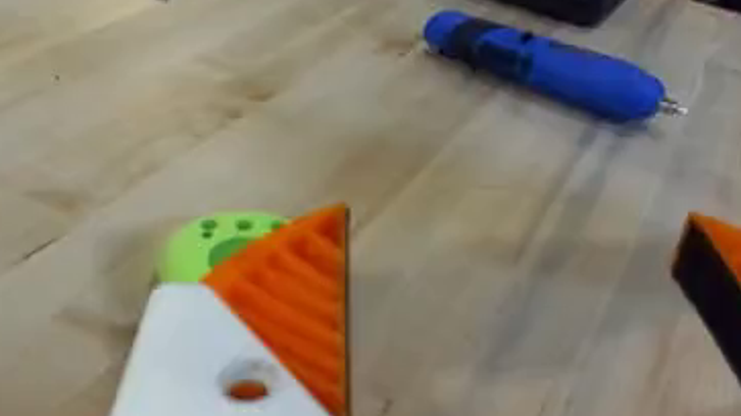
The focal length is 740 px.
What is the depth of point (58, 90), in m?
0.559
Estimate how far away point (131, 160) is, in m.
0.495
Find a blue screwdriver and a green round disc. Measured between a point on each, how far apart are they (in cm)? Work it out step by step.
Blue screwdriver: pixel (593, 80), depth: about 59.1 cm
Green round disc: pixel (211, 239), depth: about 40.7 cm
Gap across the image: about 29.6 cm
Depth gap = 59.1 - 40.7 = 18.4 cm
Straight-line distance = sqrt(gap across the image^2 + depth gap^2) = sqrt(29.6^2 + 18.4^2) = 34.9 cm
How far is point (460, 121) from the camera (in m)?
0.584
